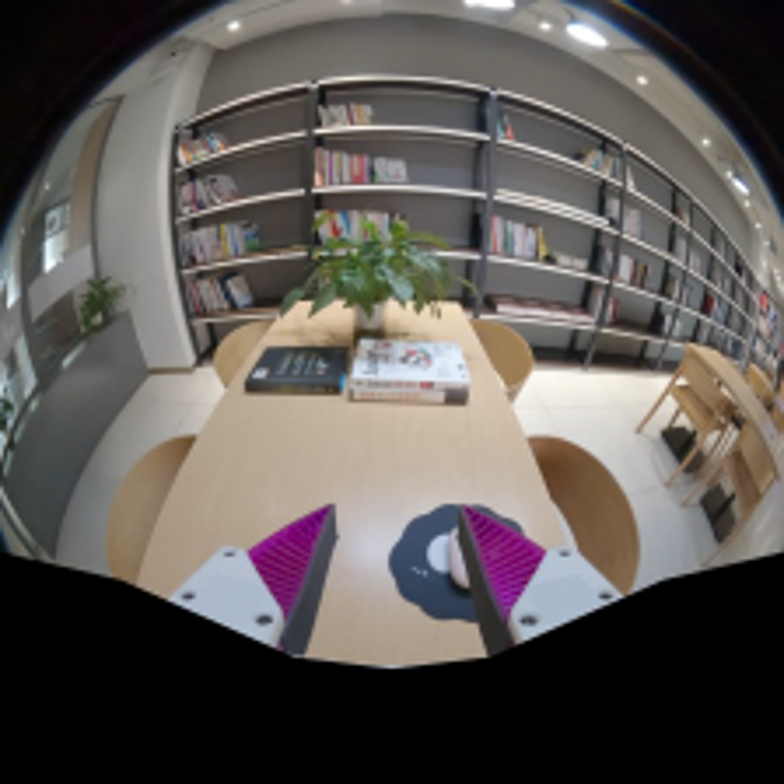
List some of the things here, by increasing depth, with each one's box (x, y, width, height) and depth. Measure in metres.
1. dark gray mouse pad: [388, 504, 134, 119], 0.384 m
2. wooden chair: [528, 438, 112, 157], 0.521 m
3. wooden desk: [140, 304, 424, 361], 0.527 m
4. green potted plant: [280, 220, 200, 112], 0.694 m
5. white book: [350, 340, 119, 52], 0.715 m
6. black book: [245, 346, 105, 50], 0.733 m
7. wooden chair: [214, 322, 59, 63], 0.991 m
8. wooden chair: [472, 318, 64, 84], 1.034 m
9. white book: [385, 158, 25, 28], 1.626 m
10. white book: [228, 276, 24, 32], 2.052 m

